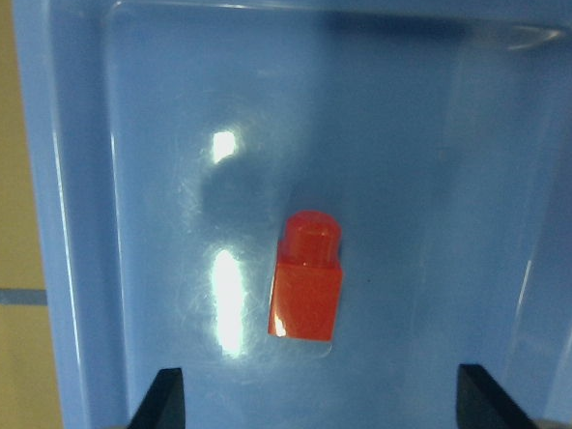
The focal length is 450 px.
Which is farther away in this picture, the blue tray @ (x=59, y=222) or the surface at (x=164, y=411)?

the blue tray @ (x=59, y=222)

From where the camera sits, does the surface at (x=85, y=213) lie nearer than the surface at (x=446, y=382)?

yes

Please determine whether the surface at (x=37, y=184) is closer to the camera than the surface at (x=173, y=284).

yes

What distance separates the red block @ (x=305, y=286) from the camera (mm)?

205 millimeters

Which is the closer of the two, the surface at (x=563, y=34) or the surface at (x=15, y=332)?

the surface at (x=563, y=34)

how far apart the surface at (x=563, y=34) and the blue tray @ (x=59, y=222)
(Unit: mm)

240 millimeters

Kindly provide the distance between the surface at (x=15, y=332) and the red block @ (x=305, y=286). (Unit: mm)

167 millimeters

